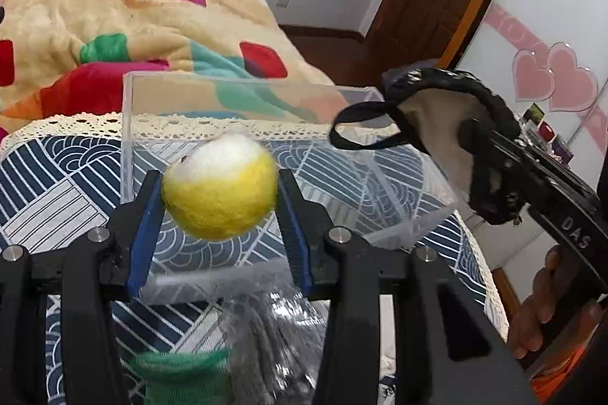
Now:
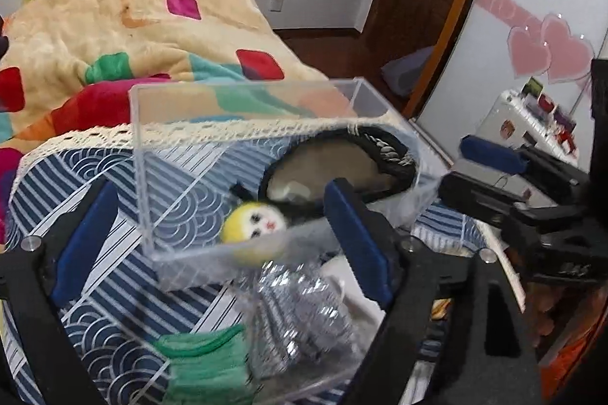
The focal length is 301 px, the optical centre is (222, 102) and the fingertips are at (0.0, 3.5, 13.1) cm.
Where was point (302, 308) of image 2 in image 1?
[297, 342]
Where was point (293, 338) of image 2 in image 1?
[285, 374]
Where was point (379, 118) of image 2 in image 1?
[383, 130]
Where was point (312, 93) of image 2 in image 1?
[316, 97]
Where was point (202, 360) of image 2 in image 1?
[180, 383]
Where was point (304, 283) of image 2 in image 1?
[299, 315]
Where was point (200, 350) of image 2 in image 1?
[179, 372]
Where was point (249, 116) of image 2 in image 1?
[249, 115]
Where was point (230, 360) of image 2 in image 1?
[211, 387]
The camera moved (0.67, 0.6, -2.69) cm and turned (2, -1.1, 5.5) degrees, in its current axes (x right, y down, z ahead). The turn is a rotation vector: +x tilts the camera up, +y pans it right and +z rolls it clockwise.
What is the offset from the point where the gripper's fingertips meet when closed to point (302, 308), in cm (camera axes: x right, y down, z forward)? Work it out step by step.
Match in image 1: (297, 342)
Lens distortion: too large to triangulate
Estimated depth ≈ 13.7 cm
Right of the camera ≈ 4.5 cm
Down from the camera ≈ 11.7 cm
From the fingertips = (right, down, depth) - fingertips = (4.5, 11.7, 13.7) - (0.0, 3.5, 13.1) = (4.5, 8.2, 0.6) cm
Between the fingers? no
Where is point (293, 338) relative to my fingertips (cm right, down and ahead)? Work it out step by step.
Match in image 1: (285, 374)
Lens distortion: too large to triangulate
Estimated depth ≈ 12.0 cm
Right of the camera ≈ 3.8 cm
Down from the camera ≈ 12.6 cm
From the fingertips = (right, down, depth) - fingertips = (3.8, 12.6, 12.0) - (0.0, 3.5, 13.1) = (3.8, 9.1, -1.1) cm
Between the fingers? no
